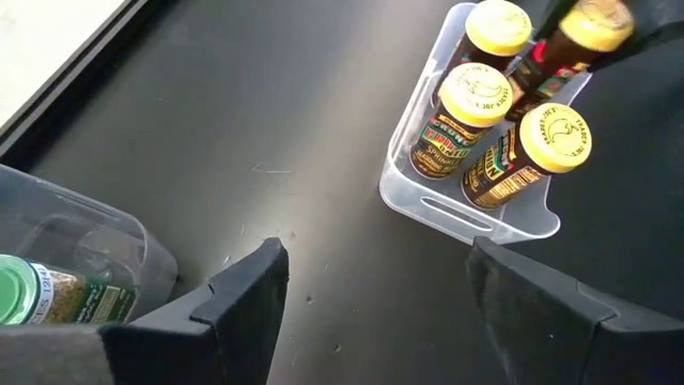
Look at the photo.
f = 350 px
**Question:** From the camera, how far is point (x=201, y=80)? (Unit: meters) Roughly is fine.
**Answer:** 0.36 m.

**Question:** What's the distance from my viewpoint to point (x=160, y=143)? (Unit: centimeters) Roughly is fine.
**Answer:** 33 cm.

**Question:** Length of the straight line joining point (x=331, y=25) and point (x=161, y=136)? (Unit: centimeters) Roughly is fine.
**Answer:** 22 cm.

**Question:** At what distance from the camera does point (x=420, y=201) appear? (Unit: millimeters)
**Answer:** 277 mm.

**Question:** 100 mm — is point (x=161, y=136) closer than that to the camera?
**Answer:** Nope.

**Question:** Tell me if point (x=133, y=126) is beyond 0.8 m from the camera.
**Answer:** Nope.

